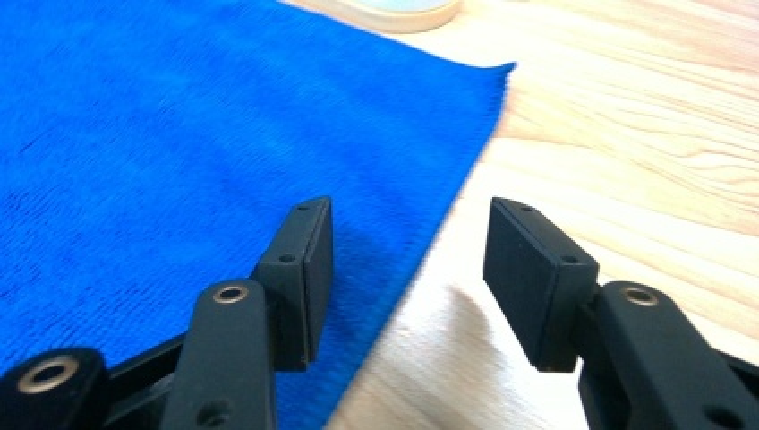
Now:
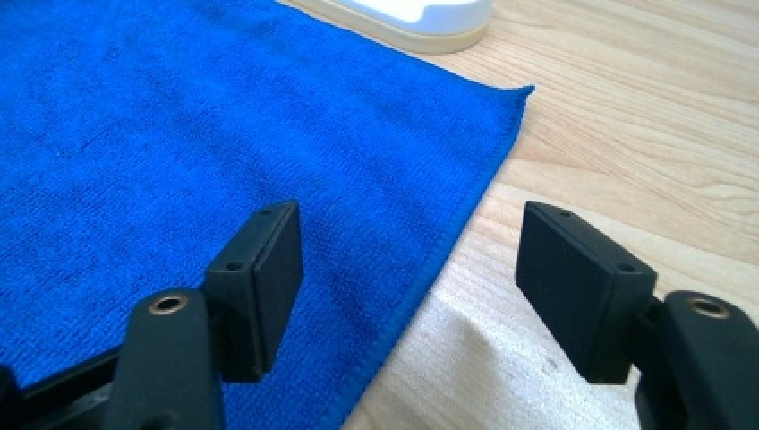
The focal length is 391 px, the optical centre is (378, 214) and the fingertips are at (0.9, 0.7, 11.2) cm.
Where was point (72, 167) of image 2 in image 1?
[10, 172]
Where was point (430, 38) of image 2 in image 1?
[402, 16]
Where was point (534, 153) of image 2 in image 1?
[515, 130]
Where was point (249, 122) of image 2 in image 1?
[212, 116]
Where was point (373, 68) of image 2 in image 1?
[345, 52]
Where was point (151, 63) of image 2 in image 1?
[104, 61]
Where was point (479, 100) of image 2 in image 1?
[459, 80]
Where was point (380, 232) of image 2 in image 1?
[354, 223]
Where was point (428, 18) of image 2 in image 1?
out of view
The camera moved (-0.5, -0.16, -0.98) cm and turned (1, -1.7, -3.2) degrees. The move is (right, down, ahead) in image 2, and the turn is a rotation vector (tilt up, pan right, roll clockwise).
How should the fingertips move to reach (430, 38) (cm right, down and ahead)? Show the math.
In image 1: (402, 16)
Lens distortion: small
Corrected for the turn = (402, 16) rotated by (-1, 1.7, 3.2) degrees = (424, 26)
Disparity in y = 26 - 38 = -12 px
Pixels from centre = 26 - 214 = -188 px
Depth = (focal length × move down - pixels from centre × move ahead) / disparity = (391 × (-0.16) - (-188) × (-0.98)) / (-12) = (-62.56 - 184.24) / (-12) = -246.8 / (-12) = 20.6 cm
Right of the camera = (x - centre x) × depth / focal length = (430 - 378) × 20.6 / 391 = 2.7 cm
Down from the camera = (y - centre y) × depth / focal length = (38 - 214) × 20.6 / 391 = -9.3 cm
Offset = (right, down, depth) - fingertips = (2.7, -9.3, 20.6) - (0.9, 0.7, 11.2) = (1.8, -10.0, 9.4) cm
Between the fingers? no
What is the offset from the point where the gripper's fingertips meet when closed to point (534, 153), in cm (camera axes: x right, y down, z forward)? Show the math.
In image 1: (515, 130)
Lens distortion: small
Corrected for the turn = (515, 130) rotated by (-1, 1.7, 3.2) degrees = (532, 144)
Disparity in y = 144 - 153 = -9 px, too small to triangulate
Depth by eye ≈ 16.7 cm
Right of the camera = (x - centre x) × depth / focal length = (534 - 378) × 16.7 / 391 = 6.7 cm
Down from the camera = (y - centre y) × depth / focal length = (153 - 214) × 16.7 / 391 = -2.6 cm
Offset = (right, down, depth) - fingertips = (6.7, -2.6, 16.7) - (0.9, 0.7, 11.2) = (5.8, -3.3, 5.5) cm
Between the fingers? no
